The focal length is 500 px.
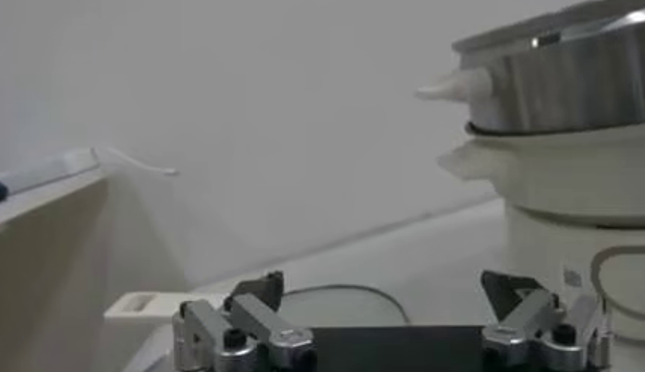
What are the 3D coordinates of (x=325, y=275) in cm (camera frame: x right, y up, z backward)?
(0.5, -11.5, -64.7)

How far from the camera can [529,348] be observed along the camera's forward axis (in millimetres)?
157

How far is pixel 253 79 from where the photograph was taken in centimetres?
68.9

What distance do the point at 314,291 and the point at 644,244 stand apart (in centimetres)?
38.7

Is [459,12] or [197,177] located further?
[197,177]

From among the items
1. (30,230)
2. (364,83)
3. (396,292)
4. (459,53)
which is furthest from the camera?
(30,230)

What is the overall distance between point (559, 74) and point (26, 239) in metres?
0.752

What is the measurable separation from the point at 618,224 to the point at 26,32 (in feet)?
2.416

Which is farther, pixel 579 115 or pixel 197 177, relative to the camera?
pixel 197 177

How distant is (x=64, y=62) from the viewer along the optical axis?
0.693 meters

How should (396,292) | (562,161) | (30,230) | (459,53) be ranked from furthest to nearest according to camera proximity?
1. (30,230)
2. (396,292)
3. (459,53)
4. (562,161)

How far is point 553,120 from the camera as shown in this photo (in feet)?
0.993

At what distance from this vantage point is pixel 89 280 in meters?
0.771

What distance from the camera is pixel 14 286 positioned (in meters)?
0.775

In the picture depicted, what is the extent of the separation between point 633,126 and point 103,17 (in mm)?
651

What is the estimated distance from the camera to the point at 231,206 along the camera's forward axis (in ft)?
2.410

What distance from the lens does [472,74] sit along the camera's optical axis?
34.9 centimetres

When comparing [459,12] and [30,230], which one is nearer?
[459,12]

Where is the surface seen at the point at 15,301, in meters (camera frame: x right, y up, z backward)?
(-0.459, -0.173, -0.781)

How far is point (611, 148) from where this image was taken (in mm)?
283

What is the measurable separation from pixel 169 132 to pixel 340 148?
24.1cm

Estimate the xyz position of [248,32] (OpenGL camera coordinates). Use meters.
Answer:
(-0.099, 0.207, -0.674)

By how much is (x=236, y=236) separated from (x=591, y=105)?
55.6cm
